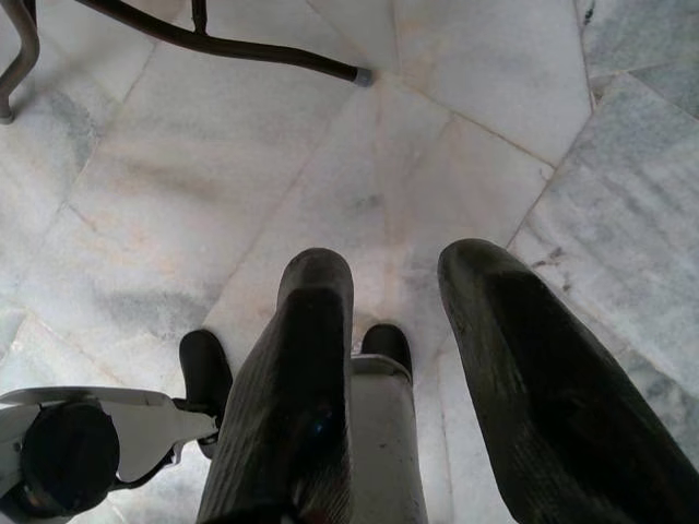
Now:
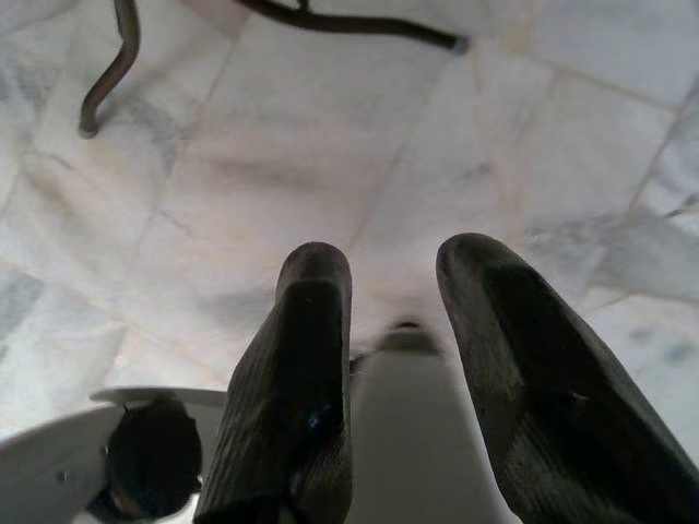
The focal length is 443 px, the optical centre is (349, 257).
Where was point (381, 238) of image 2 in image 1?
[271, 255]
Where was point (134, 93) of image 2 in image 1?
[55, 84]
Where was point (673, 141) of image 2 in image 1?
[548, 195]
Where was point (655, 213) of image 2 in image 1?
[524, 260]
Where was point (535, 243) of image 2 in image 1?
[412, 278]
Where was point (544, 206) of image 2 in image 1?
[425, 242]
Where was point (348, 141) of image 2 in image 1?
[252, 158]
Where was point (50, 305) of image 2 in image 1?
out of view
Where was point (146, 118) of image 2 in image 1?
[64, 111]
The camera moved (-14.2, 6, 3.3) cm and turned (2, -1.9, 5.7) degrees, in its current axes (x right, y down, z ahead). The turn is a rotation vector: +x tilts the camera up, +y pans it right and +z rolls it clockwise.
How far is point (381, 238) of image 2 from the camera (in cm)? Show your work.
Same point in image 1: (271, 255)
Lens distortion: small
Corrected for the turn = (271, 255) rotated by (-2, 1.9, -5.7) degrees = (287, 277)
Shift in x = 287 − 381 = -94 px
Pixels from centre = 287 − 349 = -62 px
Depth = (focal length × move right − pixels from centre × move ahead) ÷ shift = (443 × (-14.2) − (-62) × 3.3) ÷ (-94) = (-6290.6 − (-204.6)) ÷ (-94) = -6086 ÷ (-94) = 64.7 cm
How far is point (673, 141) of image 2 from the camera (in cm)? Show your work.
Same point in image 1: (548, 195)
Lens distortion: small
Corrected for the turn = (548, 195) rotated by (-2, 1.9, -5.7) degrees = (558, 189)
Shift in x = 558 − 673 = -115 px
Pixels from centre = 558 − 349 = 209 px
Depth = (focal length × move right − pixels from centre × move ahead) ÷ shift = (443 × (-14.2) − 209 × 3.3) ÷ (-115) = (-6290.6 − 689.7) ÷ (-115) = -6980.3 ÷ (-115) = 60.7 cm
